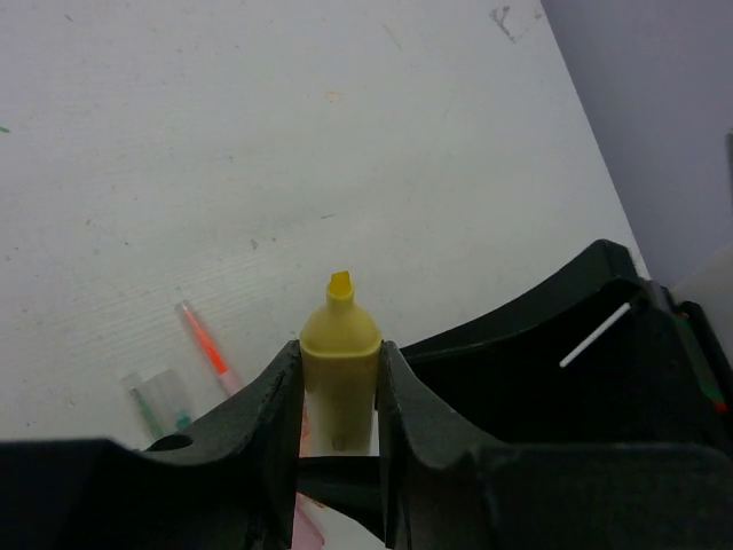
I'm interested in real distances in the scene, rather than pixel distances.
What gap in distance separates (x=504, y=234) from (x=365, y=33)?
0.751ft

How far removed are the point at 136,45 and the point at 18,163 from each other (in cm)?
11.3

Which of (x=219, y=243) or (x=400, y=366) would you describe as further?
(x=219, y=243)

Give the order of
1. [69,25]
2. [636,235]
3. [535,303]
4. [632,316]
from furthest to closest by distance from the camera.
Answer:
[636,235], [69,25], [535,303], [632,316]

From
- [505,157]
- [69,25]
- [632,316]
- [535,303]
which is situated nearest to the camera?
[632,316]

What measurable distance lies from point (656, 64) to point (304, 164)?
1.519 ft

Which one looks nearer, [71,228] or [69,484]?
[69,484]

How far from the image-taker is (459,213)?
417 mm

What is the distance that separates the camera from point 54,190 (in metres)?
0.26

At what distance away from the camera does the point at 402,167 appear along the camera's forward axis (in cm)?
39.5

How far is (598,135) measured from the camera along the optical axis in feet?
1.98

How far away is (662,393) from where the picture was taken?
11.1 centimetres

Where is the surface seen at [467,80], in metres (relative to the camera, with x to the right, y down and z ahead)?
(0.098, -0.206, 0.462)

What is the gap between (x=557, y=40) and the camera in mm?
607

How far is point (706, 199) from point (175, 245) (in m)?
0.58

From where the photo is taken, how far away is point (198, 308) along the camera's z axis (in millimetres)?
289

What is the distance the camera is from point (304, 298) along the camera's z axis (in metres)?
0.33

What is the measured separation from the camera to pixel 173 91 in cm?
30.9

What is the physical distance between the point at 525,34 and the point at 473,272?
0.32 metres

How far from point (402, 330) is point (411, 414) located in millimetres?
273

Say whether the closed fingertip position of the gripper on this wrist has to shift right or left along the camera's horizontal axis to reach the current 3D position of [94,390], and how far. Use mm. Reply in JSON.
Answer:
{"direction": "left", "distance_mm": 151}

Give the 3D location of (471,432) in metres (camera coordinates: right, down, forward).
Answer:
(0.017, 0.027, 0.079)

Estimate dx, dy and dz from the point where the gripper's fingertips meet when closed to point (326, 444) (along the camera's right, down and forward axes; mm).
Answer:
(-7, 31, 1)

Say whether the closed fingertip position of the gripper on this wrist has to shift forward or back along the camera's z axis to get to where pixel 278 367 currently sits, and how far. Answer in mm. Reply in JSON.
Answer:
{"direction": "back", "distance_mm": 28}

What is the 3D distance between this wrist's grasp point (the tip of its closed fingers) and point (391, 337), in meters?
0.21

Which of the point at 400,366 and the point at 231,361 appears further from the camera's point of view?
the point at 231,361

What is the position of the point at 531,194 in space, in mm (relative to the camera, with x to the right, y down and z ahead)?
(169, -90, 475)
